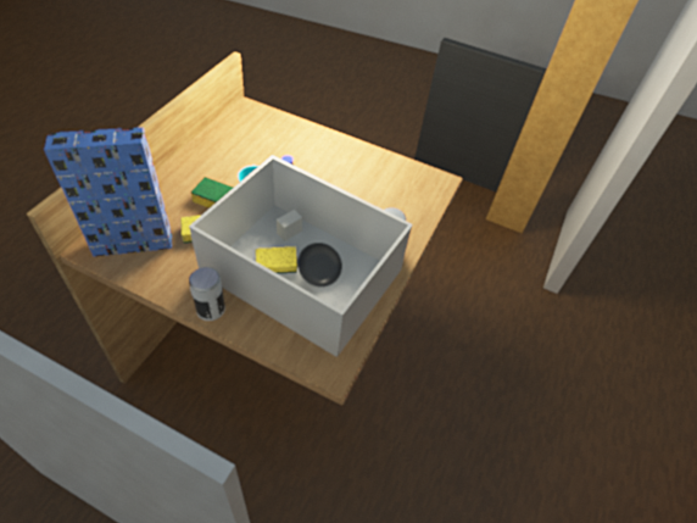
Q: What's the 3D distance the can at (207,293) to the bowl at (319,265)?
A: About 1.0 ft
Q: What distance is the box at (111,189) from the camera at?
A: About 3.7 ft
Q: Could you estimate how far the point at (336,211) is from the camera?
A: About 4.3 ft
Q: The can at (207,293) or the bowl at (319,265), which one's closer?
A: The can
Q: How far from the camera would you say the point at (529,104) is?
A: About 7.2 ft
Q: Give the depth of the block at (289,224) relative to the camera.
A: About 4.4 ft
